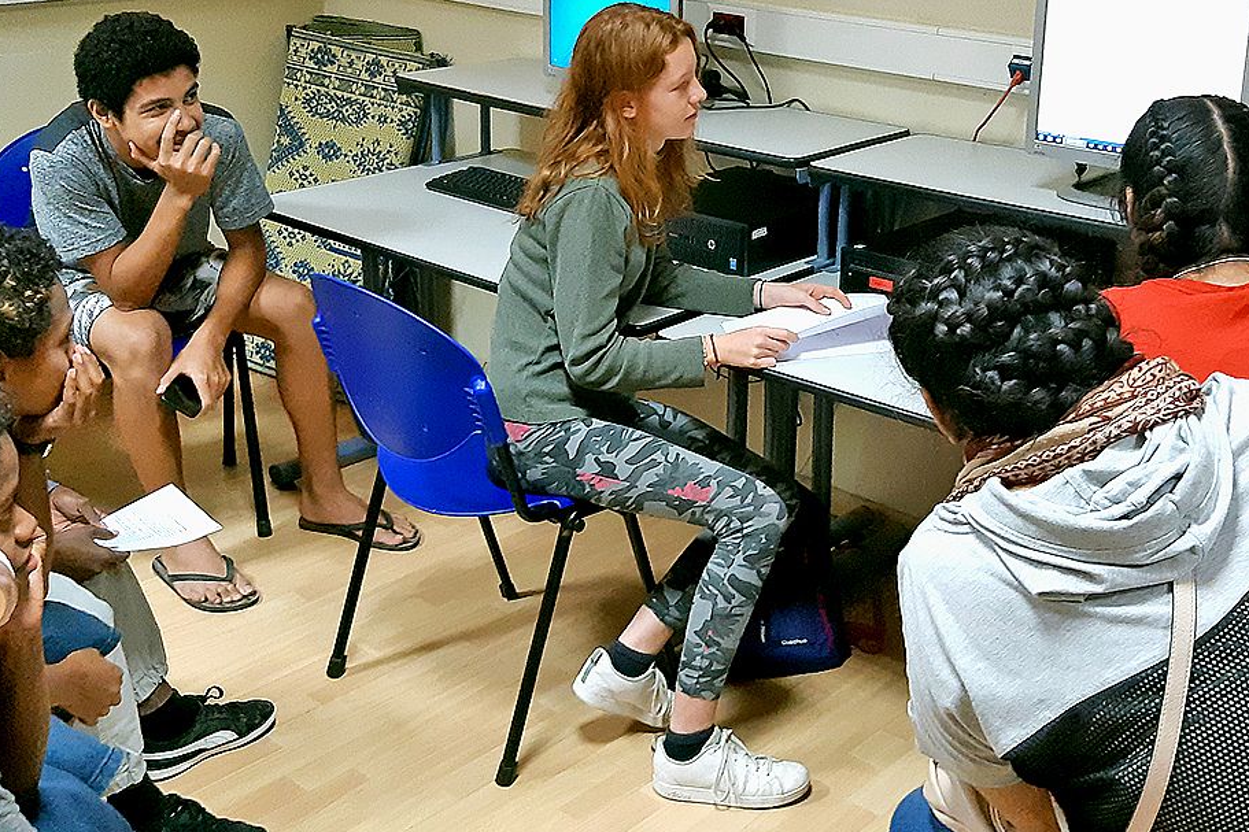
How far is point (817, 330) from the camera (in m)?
2.44
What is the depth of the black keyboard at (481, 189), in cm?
330.3
